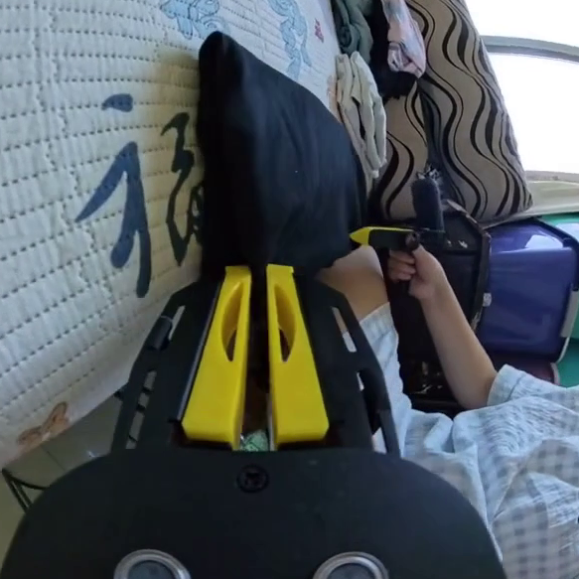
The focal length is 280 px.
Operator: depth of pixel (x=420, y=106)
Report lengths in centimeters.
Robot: around 81.7 cm
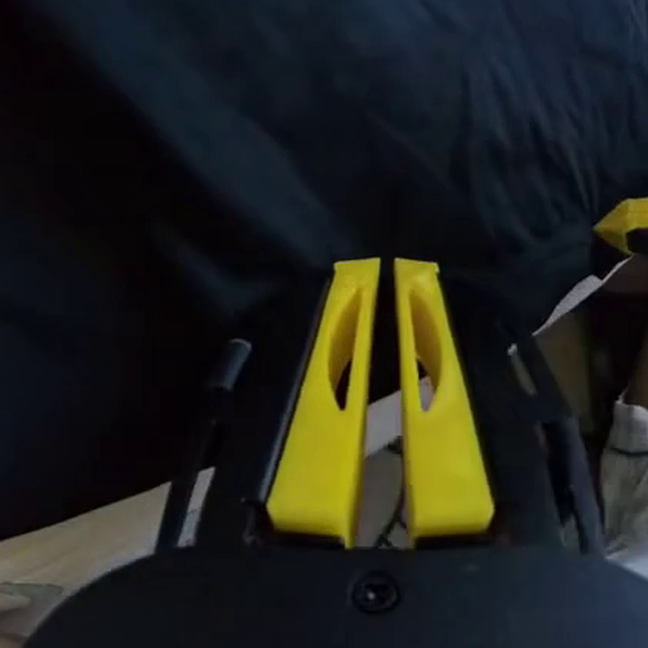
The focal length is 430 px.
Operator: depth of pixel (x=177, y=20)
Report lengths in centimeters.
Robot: around 12.1 cm
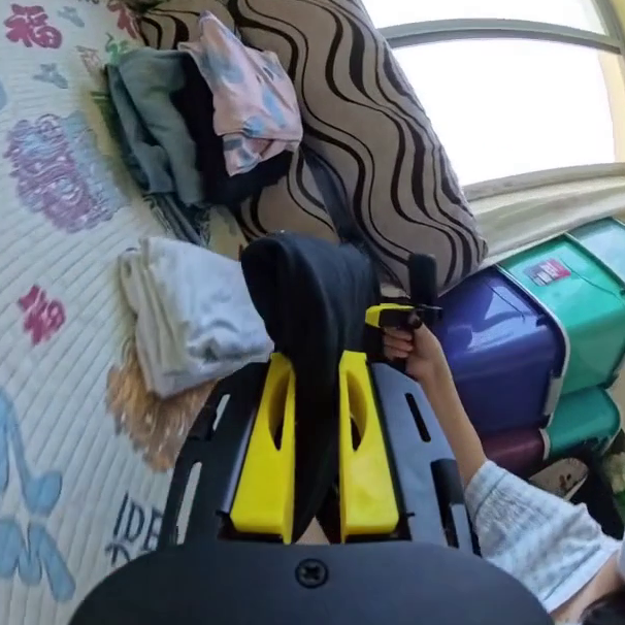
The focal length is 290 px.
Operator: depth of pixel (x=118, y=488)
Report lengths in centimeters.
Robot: around 20.2 cm
